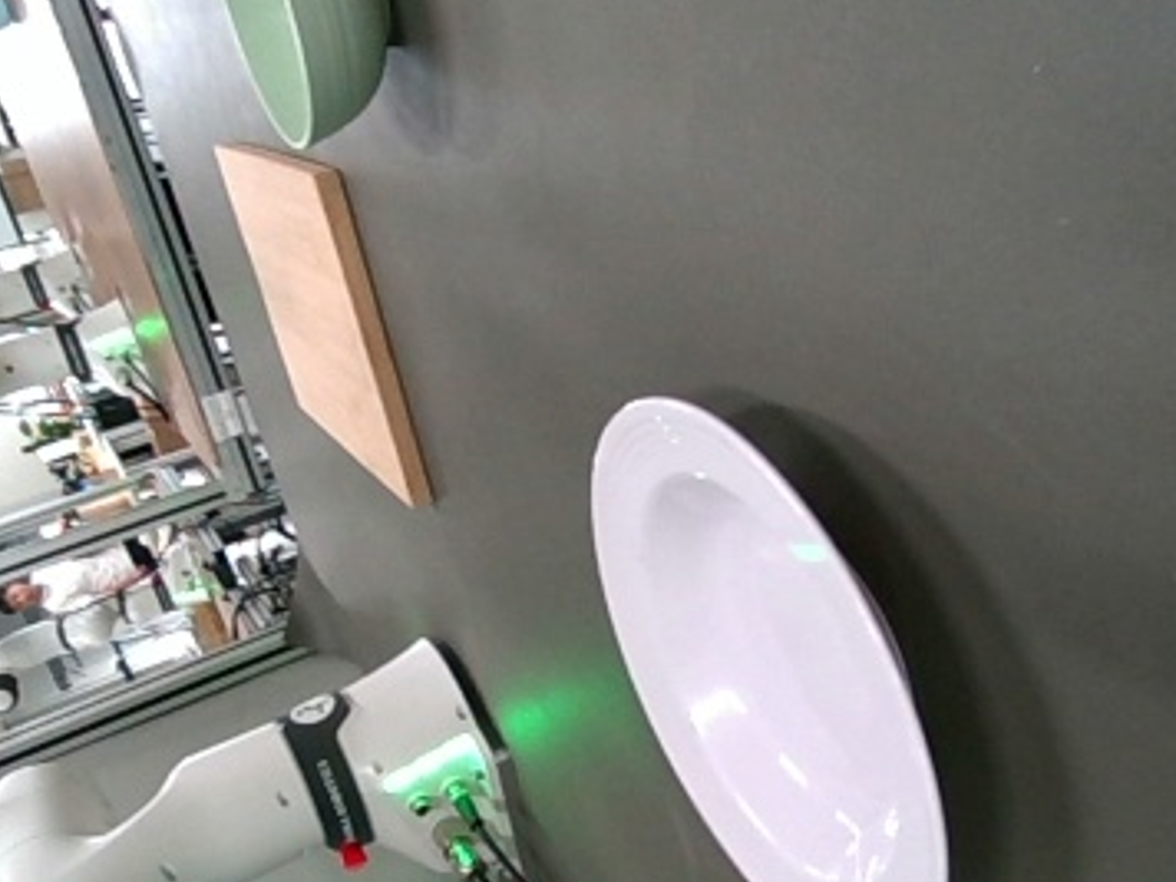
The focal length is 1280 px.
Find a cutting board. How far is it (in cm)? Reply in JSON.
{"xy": [289, 203], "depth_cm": 88.8}
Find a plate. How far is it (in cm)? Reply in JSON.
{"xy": [761, 655], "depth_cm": 49.4}
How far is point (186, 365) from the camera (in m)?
2.131
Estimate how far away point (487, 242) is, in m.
0.612
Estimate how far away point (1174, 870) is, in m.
0.333
